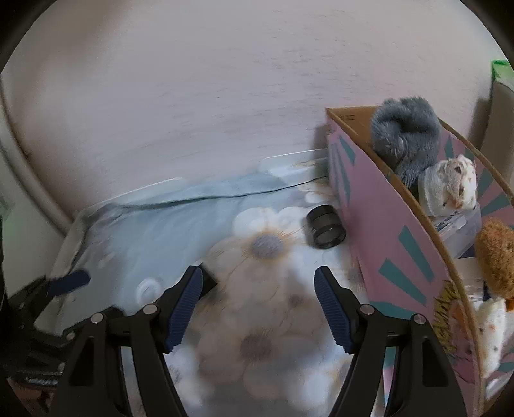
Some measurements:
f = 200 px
In a mirror-image copy of the picture, is the small black cylinder near (325, 226) farther right than the grey fluffy scrunchie near (405, 138)? yes
In this photo, which way should my eyes move to go from the small black cylinder near (325, 226) to the grey fluffy scrunchie near (405, 138), left or right? right
A robot reported the small black cylinder near (325, 226) as the less distant object compared with the grey fluffy scrunchie near (405, 138). Was that report accurate? no
